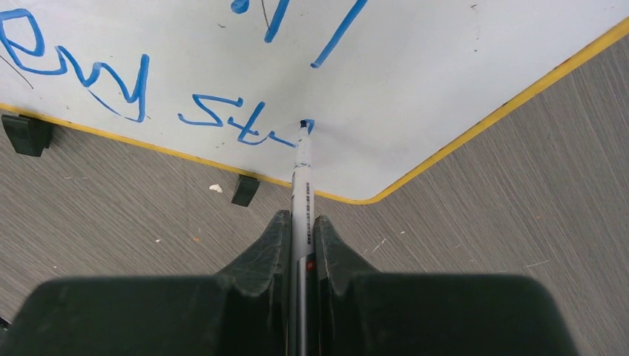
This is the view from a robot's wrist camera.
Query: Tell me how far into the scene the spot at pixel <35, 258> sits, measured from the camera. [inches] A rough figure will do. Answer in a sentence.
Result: Relative to the camera, the spot at pixel <35, 258> sits at a depth of 9 inches.
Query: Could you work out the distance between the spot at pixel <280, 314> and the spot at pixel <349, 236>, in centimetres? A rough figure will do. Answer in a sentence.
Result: Measured in 3D, the distance from the spot at pixel <280, 314> to the spot at pixel <349, 236> is 21 centimetres.
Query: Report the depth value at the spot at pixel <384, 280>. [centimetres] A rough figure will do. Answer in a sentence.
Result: Seen from the camera, the spot at pixel <384, 280> lies at a depth of 3 centimetres.
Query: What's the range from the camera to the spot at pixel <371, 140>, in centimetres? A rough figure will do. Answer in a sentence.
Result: From where the picture was taken, the spot at pixel <371, 140> is about 18 centimetres away.
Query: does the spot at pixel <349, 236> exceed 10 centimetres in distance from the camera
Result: Yes.
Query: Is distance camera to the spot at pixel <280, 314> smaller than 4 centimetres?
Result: No.
